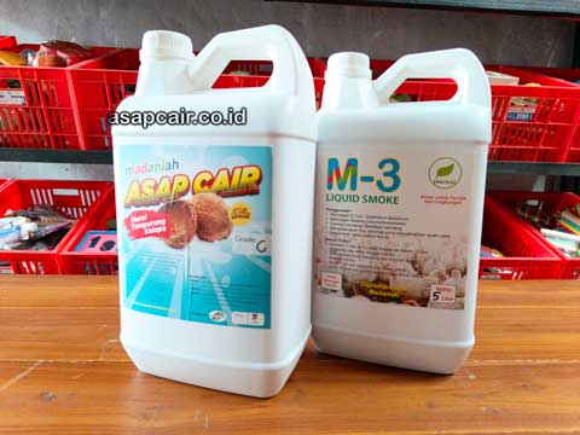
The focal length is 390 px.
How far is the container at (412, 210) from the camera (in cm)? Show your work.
Endpoints: (416, 52), (390, 366)
Real size ≈ 35.3 cm
Size in the image = √((416 - 390)² + (366 - 52)²) = 315 px
Depth = focal length · real size / size in the image = 390 · 35.3 / 315 = 43.7 cm
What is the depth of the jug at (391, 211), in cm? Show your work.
Endpoints: (412, 54), (387, 366)
Real size ≈ 35.2 cm
Size in the image = √((412 - 387)² + (366 - 54)²) = 313 px
Depth = focal length · real size / size in the image = 390 · 35.2 / 313 = 43.9 cm
